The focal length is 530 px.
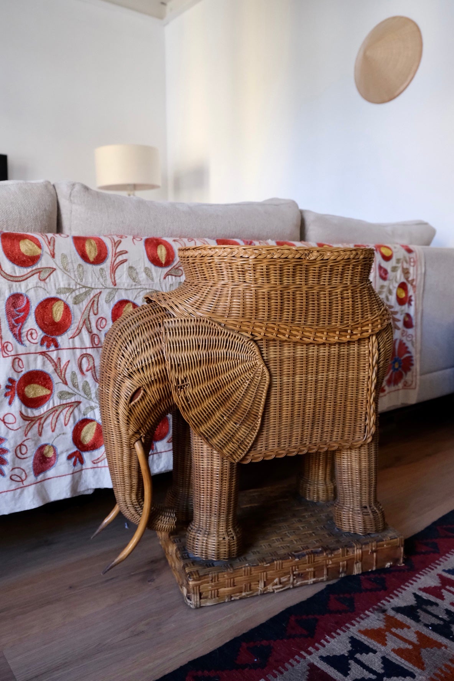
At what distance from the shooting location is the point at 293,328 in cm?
86

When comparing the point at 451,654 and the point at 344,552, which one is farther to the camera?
the point at 344,552

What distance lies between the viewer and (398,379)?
1.65 m

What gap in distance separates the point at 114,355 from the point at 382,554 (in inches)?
24.5

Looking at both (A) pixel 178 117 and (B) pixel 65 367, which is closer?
(B) pixel 65 367

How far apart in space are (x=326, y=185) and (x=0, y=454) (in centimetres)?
247

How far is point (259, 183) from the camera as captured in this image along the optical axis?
343cm

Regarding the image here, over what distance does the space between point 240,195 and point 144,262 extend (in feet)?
8.64

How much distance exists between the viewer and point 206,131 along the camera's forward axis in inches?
151

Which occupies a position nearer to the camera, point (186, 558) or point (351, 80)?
point (186, 558)

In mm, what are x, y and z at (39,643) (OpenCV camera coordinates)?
(-279, 451, 790)

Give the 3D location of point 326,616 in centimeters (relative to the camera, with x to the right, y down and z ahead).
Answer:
(16, 44, 85)

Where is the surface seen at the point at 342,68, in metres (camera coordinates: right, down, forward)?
(0.61, -1.44, 2.80)

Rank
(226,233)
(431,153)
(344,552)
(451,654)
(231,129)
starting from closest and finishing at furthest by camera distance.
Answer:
(451,654) → (344,552) → (226,233) → (431,153) → (231,129)

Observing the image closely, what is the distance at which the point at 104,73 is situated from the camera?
3959 millimetres

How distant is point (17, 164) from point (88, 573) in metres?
3.35

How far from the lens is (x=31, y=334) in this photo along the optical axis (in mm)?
982

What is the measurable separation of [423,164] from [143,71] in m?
2.61

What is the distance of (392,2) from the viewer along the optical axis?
8.27 feet

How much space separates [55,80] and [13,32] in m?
0.38

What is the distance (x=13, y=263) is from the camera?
3.15 ft

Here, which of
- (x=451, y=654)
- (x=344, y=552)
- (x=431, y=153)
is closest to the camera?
(x=451, y=654)

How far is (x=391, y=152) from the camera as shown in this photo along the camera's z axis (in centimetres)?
260
